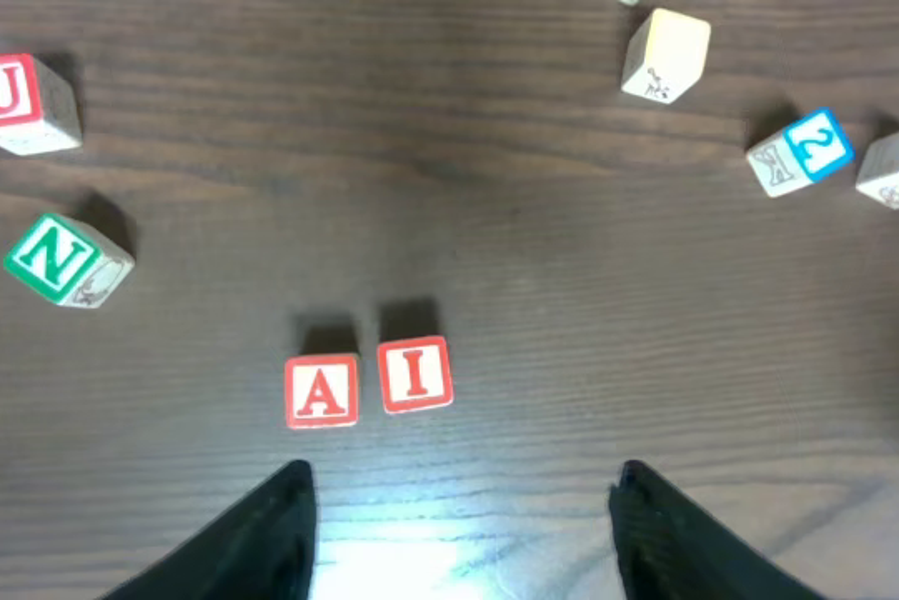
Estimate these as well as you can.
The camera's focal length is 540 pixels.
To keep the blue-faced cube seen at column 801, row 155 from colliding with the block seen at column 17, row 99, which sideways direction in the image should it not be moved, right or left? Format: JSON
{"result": "left"}

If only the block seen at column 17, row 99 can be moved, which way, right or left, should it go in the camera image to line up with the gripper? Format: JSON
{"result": "right"}

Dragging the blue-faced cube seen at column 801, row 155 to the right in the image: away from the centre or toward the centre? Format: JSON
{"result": "away from the centre"}

